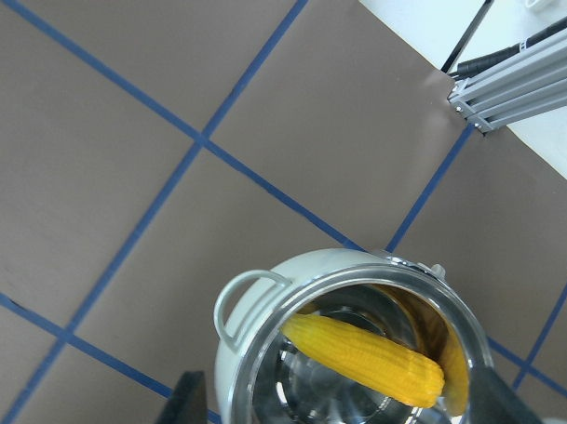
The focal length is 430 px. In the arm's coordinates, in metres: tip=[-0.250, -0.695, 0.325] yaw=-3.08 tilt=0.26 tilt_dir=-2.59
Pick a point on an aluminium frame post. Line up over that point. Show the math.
Aluminium frame post: pixel (520, 84)
Spot straight below the gripper: (258, 296)
Offset right in the picture ≈ 0.262 m
Offset up in the picture ≈ 0.198 m
Picture right, in the arm's axes = (cos(yaw), sin(yaw)) = (cos(-3.08), sin(-3.08)) = (-0.998, -0.062)
Picture up, in the arm's axes = (-sin(yaw), cos(yaw)) = (0.062, -0.998)
Move = offset right × picture right + offset up × picture up = 0.262 × (-0.998, -0.062) + 0.198 × (0.062, -0.998) = (-0.249, -0.214) m
New position = tip + move = (-0.250, -0.695) + (-0.249, -0.214) = (-0.499, -0.909) m
Length of the move = √((-0.249)² + (-0.214)²) = 0.328 m
Lined up to begin with (within 0.02 m)? 0.328 ≥ 0.02, so no
